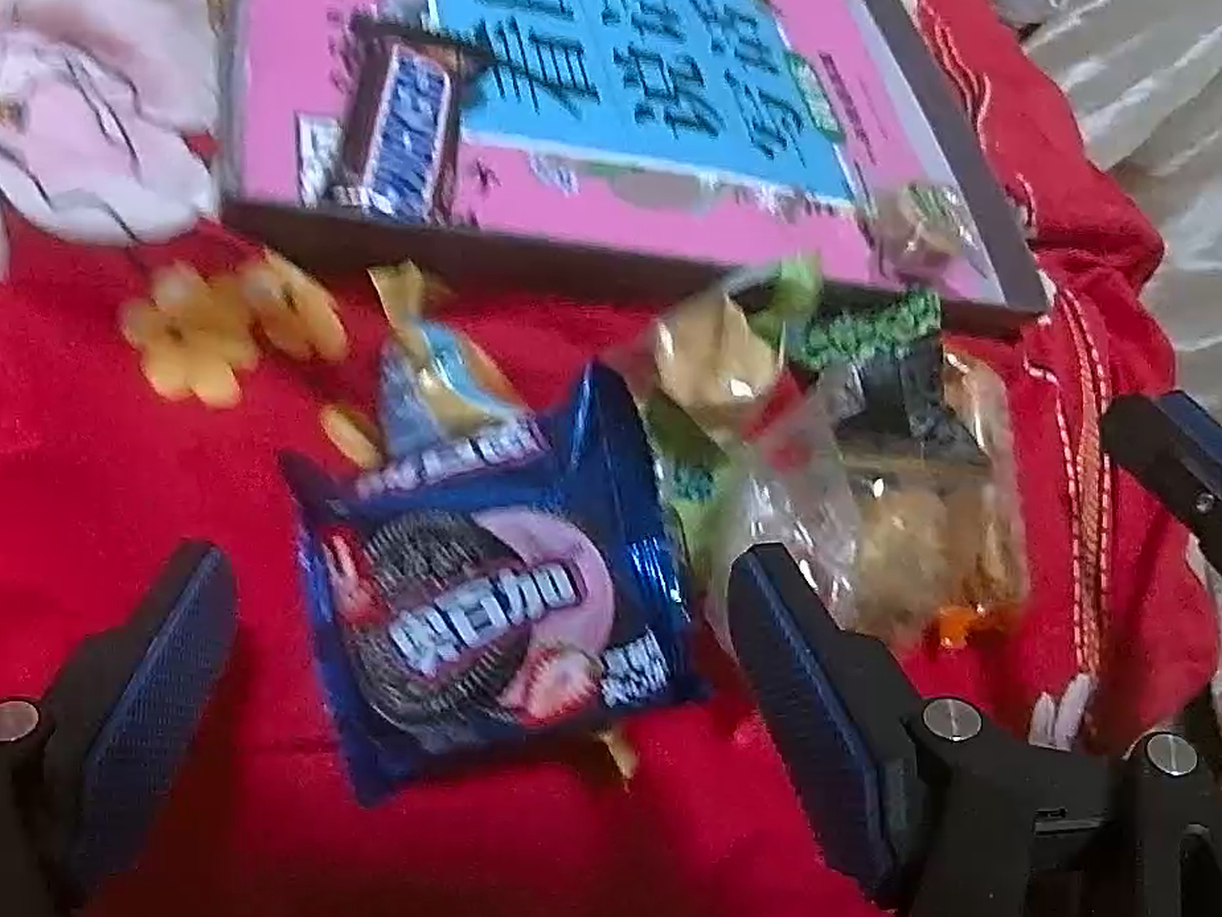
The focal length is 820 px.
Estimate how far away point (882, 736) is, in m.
0.07
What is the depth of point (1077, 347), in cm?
32.2
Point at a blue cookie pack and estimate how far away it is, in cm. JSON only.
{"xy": [495, 588], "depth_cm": 12.9}
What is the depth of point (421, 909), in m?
0.13
